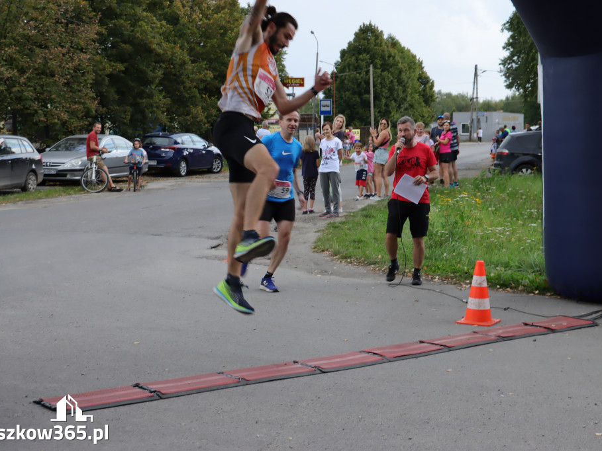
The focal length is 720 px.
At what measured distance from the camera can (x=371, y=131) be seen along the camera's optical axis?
1468 centimetres

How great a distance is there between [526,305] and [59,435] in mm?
5549

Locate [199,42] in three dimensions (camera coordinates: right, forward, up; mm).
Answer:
(-5156, 36414, 9258)

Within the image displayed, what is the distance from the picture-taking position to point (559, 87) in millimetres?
8090

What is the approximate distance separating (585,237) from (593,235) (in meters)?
0.09

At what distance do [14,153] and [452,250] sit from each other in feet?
43.0

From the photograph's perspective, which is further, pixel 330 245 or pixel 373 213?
pixel 373 213

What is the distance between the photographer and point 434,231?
11911 mm

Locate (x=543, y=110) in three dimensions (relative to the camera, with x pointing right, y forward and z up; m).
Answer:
(2.84, 8.44, 1.35)

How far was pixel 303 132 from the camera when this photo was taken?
141ft

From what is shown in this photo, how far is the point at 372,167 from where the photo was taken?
63.9ft

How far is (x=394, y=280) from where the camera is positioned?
965 cm

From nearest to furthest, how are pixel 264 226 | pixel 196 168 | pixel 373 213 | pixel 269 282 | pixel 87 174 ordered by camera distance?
1. pixel 264 226
2. pixel 269 282
3. pixel 373 213
4. pixel 87 174
5. pixel 196 168

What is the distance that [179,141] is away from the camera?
27.2 m

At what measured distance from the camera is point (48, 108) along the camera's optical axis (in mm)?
24622

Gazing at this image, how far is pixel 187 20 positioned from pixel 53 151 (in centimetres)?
1475

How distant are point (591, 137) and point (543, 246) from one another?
1.69m

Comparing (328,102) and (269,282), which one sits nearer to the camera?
(269,282)

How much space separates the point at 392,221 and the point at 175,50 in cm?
2561

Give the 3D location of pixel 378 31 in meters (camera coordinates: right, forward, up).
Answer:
(7.60, 70.55, 19.05)

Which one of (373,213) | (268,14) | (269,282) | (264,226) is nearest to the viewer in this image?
(268,14)

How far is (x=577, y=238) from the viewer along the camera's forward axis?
26.3ft

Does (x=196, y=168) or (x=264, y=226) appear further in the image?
(x=196, y=168)
